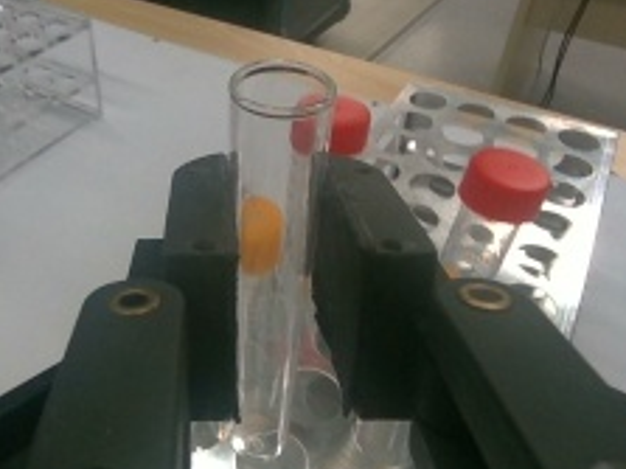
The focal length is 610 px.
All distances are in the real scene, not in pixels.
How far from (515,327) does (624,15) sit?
1.531 m

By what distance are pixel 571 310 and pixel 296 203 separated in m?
0.159

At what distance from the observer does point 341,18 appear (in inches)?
83.49

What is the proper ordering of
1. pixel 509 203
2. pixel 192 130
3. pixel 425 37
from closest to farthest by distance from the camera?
pixel 509 203, pixel 192 130, pixel 425 37

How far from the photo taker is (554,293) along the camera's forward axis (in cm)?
22.2

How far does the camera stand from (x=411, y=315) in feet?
0.268

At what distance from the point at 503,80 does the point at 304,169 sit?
5.604ft

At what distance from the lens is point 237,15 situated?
5.213ft

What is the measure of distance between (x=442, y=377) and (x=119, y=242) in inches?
10.66

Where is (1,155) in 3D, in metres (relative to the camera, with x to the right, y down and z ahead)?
(-0.191, -0.048, 0.350)

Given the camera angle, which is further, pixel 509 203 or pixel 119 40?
pixel 119 40

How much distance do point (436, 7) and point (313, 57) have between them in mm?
2121

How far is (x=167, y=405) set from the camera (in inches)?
2.19

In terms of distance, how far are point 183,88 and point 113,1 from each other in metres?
0.243

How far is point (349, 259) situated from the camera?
0.083 meters

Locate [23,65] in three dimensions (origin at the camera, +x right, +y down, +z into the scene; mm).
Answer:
(-165, -96, 326)

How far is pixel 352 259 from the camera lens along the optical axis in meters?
0.082

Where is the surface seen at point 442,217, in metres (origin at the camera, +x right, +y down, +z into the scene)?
(0.049, -0.007, 0.245)

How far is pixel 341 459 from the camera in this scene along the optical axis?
16.6 centimetres

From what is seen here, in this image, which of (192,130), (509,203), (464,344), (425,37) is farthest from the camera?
(425,37)

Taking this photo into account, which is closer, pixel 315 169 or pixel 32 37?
pixel 315 169

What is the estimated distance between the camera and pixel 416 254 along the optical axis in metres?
0.079

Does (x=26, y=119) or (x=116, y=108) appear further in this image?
(x=116, y=108)
